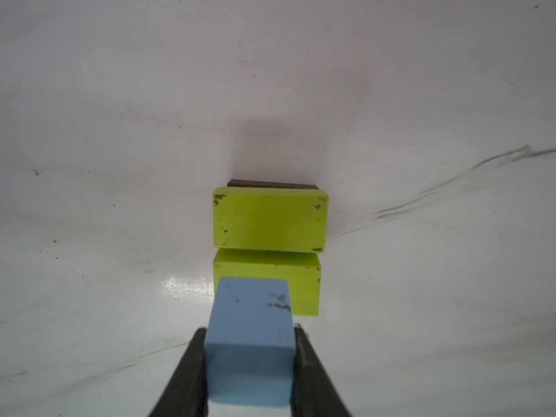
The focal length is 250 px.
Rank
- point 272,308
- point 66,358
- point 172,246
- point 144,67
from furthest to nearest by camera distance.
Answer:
point 66,358
point 172,246
point 144,67
point 272,308

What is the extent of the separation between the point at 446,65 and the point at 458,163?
0.056 metres

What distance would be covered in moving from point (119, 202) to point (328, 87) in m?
0.165

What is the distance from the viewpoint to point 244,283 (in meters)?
0.102

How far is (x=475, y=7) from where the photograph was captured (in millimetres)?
150

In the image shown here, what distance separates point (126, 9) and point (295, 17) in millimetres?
106

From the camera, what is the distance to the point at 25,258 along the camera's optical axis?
0.184m

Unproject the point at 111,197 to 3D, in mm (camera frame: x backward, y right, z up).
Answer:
(-172, -126, 7)

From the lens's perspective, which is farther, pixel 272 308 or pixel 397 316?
pixel 397 316

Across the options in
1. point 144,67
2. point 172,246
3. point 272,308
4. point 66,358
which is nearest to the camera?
point 272,308

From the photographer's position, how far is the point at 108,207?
0.571 ft

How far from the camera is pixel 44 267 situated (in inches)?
7.32

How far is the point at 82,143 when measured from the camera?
0.531ft

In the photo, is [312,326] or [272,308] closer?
[272,308]

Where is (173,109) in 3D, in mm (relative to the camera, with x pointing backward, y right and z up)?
(-158, -71, 62)

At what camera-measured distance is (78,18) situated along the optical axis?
0.142 m

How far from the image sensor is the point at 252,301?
9.5cm

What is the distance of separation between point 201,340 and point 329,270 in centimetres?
12.4

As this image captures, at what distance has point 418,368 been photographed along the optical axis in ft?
0.692

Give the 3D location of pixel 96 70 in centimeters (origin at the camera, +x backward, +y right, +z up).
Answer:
(-15.0, -12.2, 8.7)

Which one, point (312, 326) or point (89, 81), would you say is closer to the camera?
point (89, 81)

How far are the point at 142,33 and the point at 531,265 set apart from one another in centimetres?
29.4

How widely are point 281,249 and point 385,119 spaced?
0.334ft
